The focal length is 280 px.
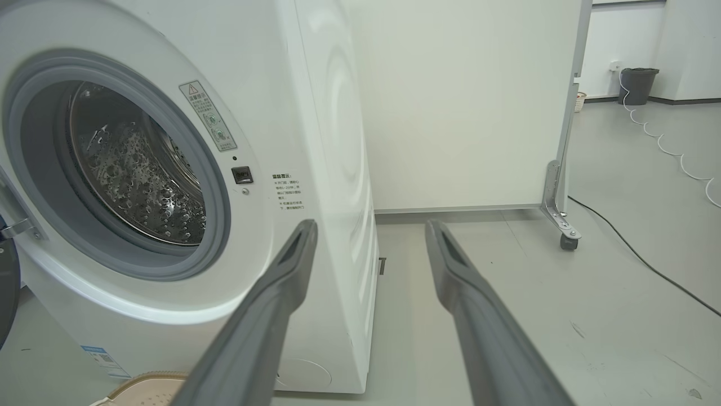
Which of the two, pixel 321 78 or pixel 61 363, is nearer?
pixel 321 78

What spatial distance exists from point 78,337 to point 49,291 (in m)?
0.12

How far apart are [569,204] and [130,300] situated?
51.31 inches

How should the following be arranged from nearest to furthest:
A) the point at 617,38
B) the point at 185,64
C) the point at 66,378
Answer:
the point at 185,64
the point at 66,378
the point at 617,38

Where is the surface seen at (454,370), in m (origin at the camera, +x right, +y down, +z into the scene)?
(0.196, 0.295, 0.535)

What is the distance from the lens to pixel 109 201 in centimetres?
46.6

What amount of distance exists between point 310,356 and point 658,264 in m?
0.91

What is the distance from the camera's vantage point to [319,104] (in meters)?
0.31

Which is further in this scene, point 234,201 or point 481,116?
point 481,116

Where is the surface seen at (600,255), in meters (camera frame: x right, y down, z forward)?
(0.691, 0.096, 0.748)

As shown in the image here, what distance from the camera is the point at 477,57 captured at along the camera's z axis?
0.71m

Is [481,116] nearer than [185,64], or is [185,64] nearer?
[185,64]

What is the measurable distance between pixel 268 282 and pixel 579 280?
0.86m

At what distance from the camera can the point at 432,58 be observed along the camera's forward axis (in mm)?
729

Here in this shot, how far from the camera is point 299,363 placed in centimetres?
46.4

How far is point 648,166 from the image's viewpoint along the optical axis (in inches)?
45.84

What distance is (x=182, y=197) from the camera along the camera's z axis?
2.028 ft

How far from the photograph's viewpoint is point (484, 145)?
0.82 meters

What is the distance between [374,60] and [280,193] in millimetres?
615

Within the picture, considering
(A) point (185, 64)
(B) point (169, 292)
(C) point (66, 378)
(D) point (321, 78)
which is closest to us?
(A) point (185, 64)

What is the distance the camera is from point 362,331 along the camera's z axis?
19.08 inches

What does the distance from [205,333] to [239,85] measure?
384 millimetres

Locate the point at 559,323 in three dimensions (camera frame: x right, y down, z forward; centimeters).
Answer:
(44.8, 22.6, 58.8)
